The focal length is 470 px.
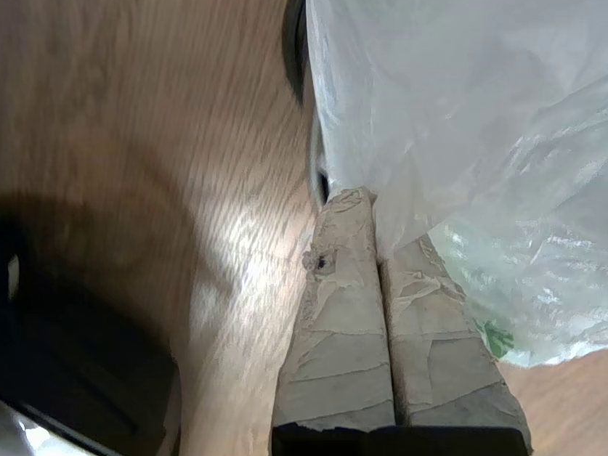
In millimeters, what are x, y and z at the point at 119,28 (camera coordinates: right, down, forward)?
(-175, -189, 456)

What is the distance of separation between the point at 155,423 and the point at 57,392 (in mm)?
113

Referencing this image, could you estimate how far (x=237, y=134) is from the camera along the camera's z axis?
20.00 inches

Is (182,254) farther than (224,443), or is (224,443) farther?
(224,443)

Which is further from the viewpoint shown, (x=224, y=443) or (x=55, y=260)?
(x=224, y=443)

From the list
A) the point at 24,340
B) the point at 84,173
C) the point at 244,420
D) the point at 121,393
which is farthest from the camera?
the point at 244,420

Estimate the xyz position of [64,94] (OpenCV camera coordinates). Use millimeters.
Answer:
(-240, -134, 483)

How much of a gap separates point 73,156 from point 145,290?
18.4 centimetres

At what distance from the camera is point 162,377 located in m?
0.557

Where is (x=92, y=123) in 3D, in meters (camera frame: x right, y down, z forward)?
(-0.219, -0.108, 0.499)

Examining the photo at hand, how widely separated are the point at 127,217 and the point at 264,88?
0.220 m

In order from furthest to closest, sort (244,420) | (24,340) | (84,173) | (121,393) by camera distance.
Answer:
(244,420), (84,173), (121,393), (24,340)

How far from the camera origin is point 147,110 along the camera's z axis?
493 mm

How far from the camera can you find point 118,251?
0.574 metres

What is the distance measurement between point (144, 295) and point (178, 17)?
0.335 meters

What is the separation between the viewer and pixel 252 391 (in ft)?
2.292

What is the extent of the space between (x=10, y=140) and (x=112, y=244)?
0.151 m

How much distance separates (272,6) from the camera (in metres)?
0.450

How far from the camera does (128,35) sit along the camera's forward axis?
459 millimetres

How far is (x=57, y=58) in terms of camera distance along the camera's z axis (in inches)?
18.37

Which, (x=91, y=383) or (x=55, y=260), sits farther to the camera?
(x=55, y=260)

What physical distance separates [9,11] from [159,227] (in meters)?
0.252

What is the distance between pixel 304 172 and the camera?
0.530 metres
